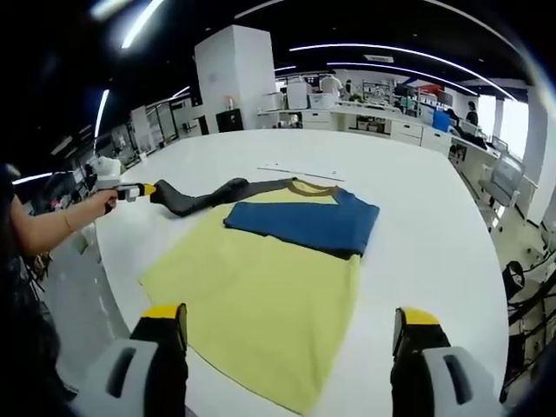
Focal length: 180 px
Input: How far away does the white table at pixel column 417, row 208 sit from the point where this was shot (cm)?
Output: 35.4 cm.
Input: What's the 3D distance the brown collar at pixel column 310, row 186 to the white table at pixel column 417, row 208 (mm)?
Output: 274 mm.
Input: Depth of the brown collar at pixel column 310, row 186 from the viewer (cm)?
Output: 45.4 cm.
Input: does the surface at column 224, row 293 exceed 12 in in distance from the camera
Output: No.
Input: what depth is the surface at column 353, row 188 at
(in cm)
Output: 43.9 cm.
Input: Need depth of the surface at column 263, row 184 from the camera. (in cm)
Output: 49.1 cm.
